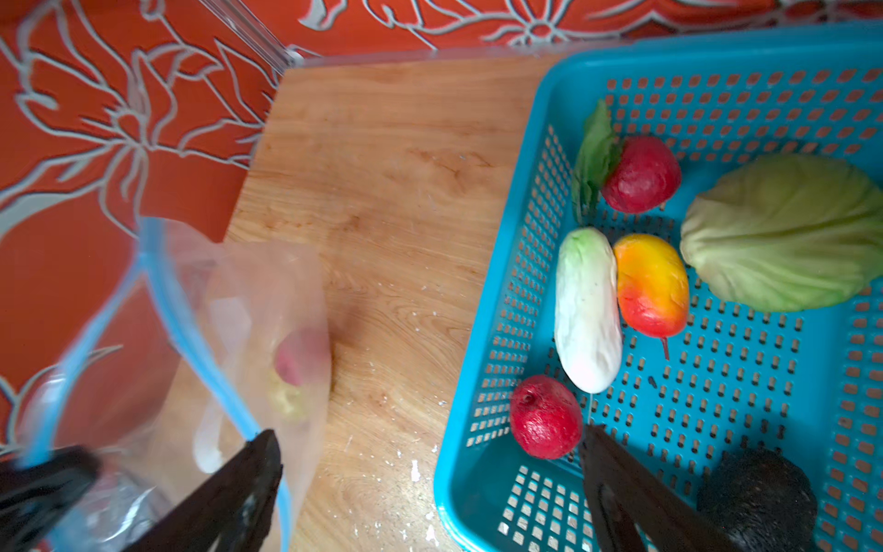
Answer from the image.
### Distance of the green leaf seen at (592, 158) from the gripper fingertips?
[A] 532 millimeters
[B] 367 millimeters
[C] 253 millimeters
C

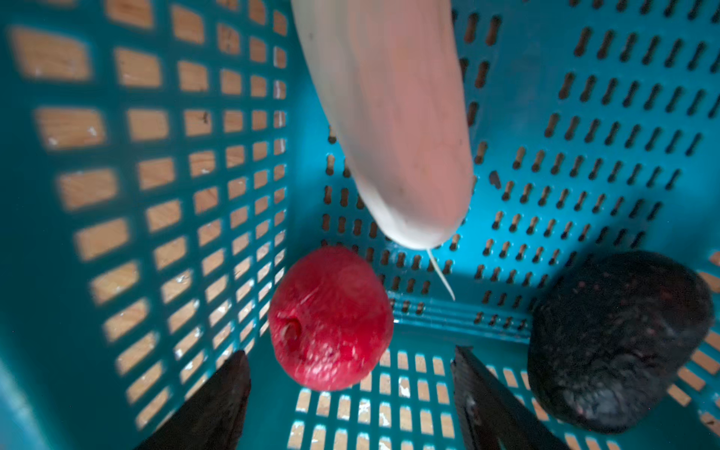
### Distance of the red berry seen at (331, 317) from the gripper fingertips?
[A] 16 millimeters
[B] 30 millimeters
A

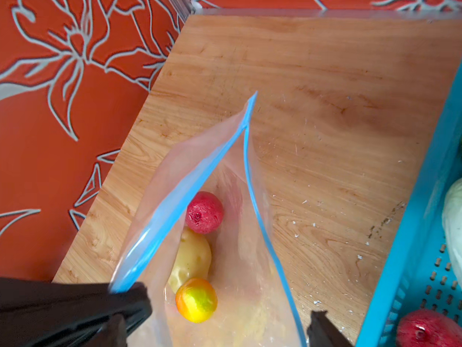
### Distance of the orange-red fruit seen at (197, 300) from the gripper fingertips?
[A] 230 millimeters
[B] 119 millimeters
A

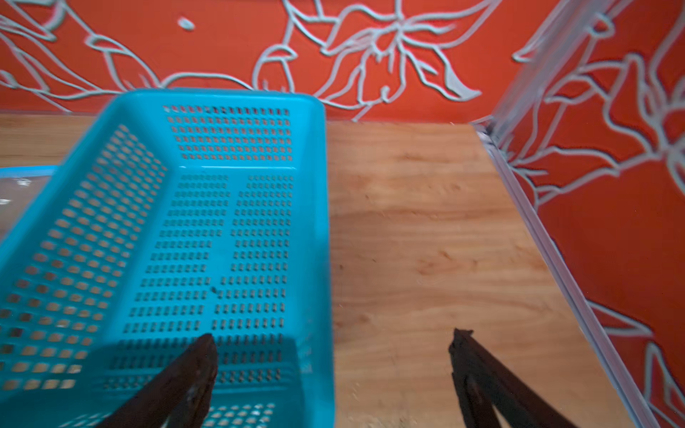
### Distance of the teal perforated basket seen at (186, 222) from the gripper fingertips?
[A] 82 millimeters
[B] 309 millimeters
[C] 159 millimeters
B

